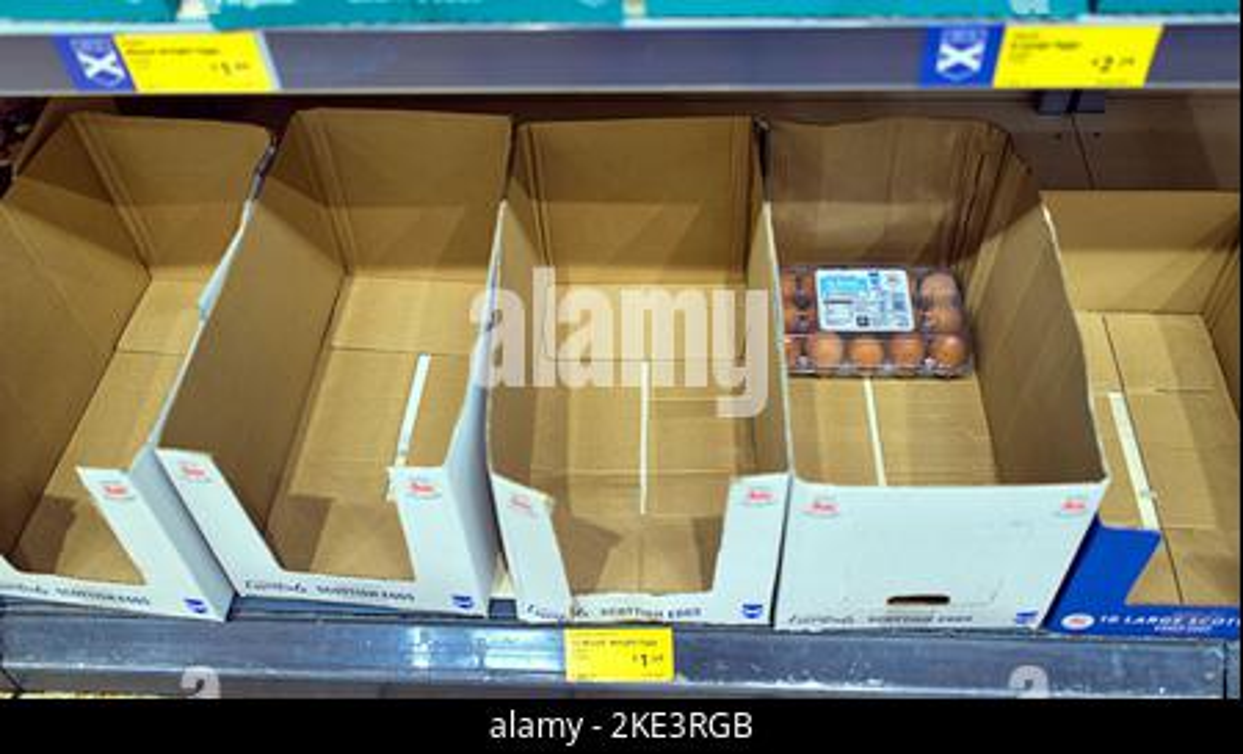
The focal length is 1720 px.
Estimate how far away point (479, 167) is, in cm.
176.8
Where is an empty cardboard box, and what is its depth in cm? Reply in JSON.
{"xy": [932, 440], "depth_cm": 172.3}
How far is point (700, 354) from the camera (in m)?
1.81
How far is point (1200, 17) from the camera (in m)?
1.32
